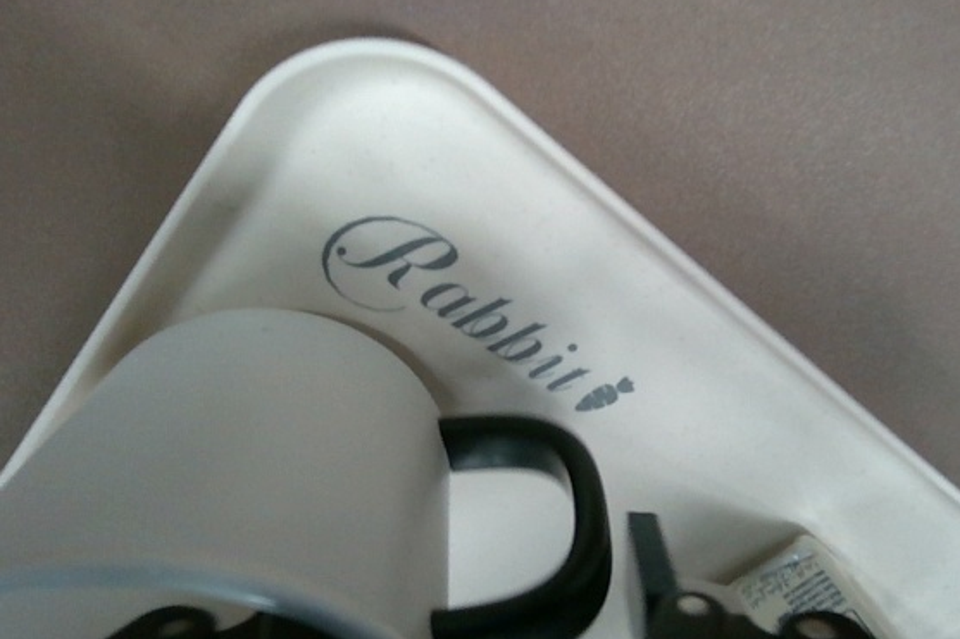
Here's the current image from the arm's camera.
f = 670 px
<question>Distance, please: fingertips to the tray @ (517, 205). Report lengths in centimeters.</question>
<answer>About 8.9 cm straight-line.</answer>
